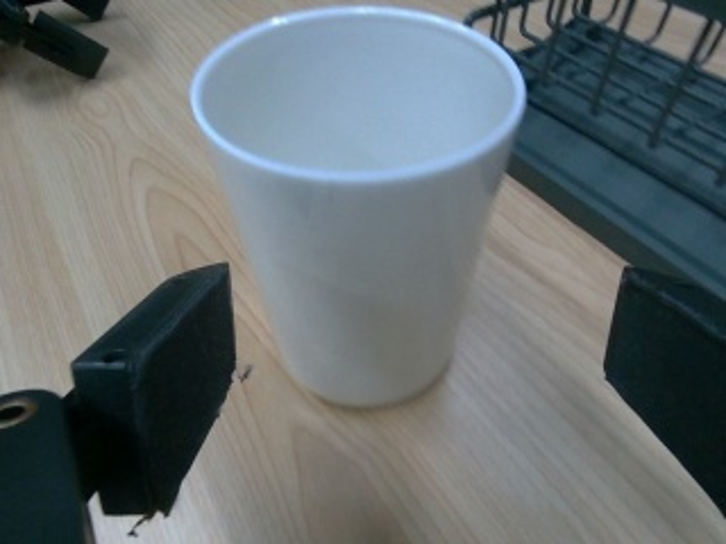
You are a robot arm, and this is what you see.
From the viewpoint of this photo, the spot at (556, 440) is 15.6 cm away.
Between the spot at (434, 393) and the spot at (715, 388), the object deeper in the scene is the spot at (434, 393).
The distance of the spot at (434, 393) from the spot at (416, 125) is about 8.9 cm.
